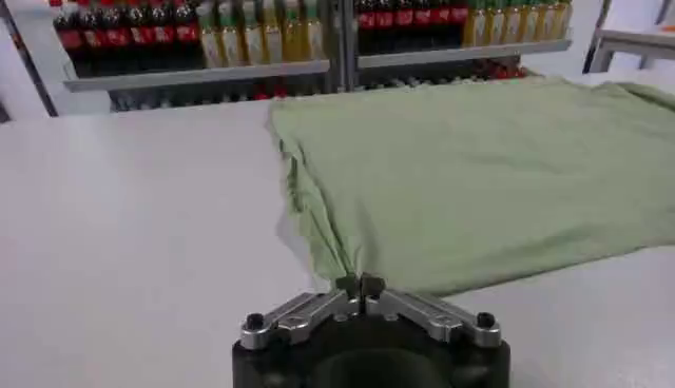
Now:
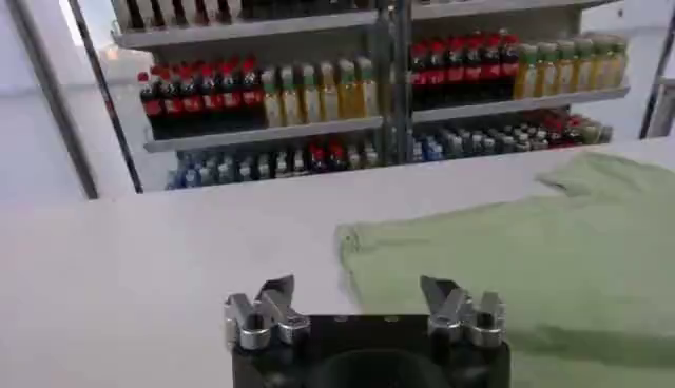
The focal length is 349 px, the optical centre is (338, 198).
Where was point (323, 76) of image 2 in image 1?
[265, 13]
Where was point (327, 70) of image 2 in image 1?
[269, 6]
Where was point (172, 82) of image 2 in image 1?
[92, 11]
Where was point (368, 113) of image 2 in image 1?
[314, 56]
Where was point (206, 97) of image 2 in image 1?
[133, 30]
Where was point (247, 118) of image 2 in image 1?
[182, 57]
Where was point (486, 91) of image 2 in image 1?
[435, 37]
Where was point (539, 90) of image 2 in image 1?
[487, 38]
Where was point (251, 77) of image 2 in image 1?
[185, 10]
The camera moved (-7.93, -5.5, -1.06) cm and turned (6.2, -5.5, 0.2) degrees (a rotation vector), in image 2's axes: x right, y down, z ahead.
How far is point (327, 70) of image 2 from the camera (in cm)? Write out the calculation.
In image 1: (269, 6)
Lens distortion: small
Without the rotation = (269, 6) rotated by (-6.2, 5.5, -0.2) degrees = (305, 55)
Shift in x = 305 − 327 = -22 px
Pixels from centre = 305 − 338 = -33 px
Depth = (focal length × move right − pixels from centre × move ahead) / shift = (349 × (-7.93) − (-33) × (-1.06)) / (-22) = (-2767.57 − 34.98) / (-22) = -2802.55 / (-22) = 127.4 cm
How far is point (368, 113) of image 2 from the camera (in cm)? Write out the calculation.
In image 1: (314, 56)
Lens distortion: small
Without the rotation = (314, 56) rotated by (-6.2, 5.5, -0.2) degrees = (347, 99)
Shift in x = 347 − 368 = -21 px
Pixels from centre = 347 − 338 = 9 px
Depth = (focal length × move right − pixels from centre × move ahead) / shift = (349 × (-7.93) − 9 × (-1.06)) / (-21) = (-2767.57 − (-9.54)) / (-21) = -2758.03 / (-21) = 131.3 cm
